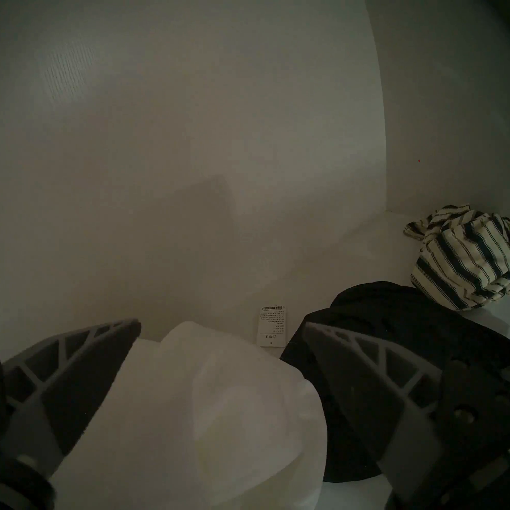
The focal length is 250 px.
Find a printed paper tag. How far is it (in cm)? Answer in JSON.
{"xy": [272, 316], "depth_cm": 47.8}
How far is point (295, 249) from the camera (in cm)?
55.7
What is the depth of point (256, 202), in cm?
46.7
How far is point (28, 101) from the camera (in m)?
0.258
